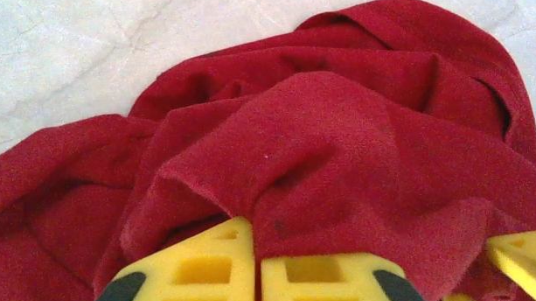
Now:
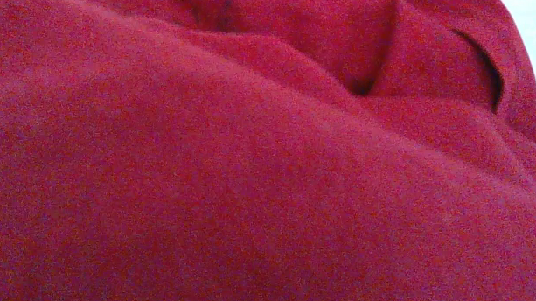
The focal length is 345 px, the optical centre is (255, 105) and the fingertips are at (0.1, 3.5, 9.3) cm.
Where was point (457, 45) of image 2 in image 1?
[479, 90]
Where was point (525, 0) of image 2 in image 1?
[523, 46]
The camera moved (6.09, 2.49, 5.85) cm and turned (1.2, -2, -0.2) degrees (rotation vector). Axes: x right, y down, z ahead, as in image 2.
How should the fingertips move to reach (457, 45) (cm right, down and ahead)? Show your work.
Same point in image 1: (479, 90)
Lens distortion: small
Without the rotation = (479, 90) rotated by (-1.2, 2, 0.2) degrees = (496, 98)
Parallax in y = 98 - 45 = 53 px
Pixels from centre = 98 - 105 = -7 px
Depth = (focal length · move down - pixels from centre · move ahead) / parallax = (345 · 2.49 - (-7) · 5.85) / 53 = (859.05 - (-40.95)) / 53 = 900 / 53 = 17.0 cm
Right of the camera ≈ 10.1 cm
Down from the camera ≈ -3.0 cm
From the fingertips = (right, down, depth) - fingertips = (10.1, -3.0, 17.0) - (0.1, 3.5, 9.3) = (10.0, -6.5, 7.7) cm
Would the fingertips close on that exact spot? no
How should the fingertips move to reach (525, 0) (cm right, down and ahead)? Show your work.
Same point in image 1: (523, 46)
Lens distortion: small
Without the rotation = (523, 46) rotated by (-1.2, 2, 0.2) degrees = (542, 53)
Parallax in y = 53 - 0 = 53 px
Pixels from centre = 53 - 105 = -52 px
Depth = (focal length · move down - pixels from centre · move ahead) / parallax = (345 · 2.49 - (-52) · 5.85) / 53 = (859.05 - (-304.2)) / 53 = 1163.25 / 53 = 21.9 cm
Right of the camera ≈ 17.4 cm
Down from the camera ≈ -6.8 cm
From the fingertips = (right, down, depth) - fingertips = (17.4, -6.8, 21.9) - (0.1, 3.5, 9.3) = (17.3, -10.3, 12.6) cm
Would the fingertips close on that exact spot? no
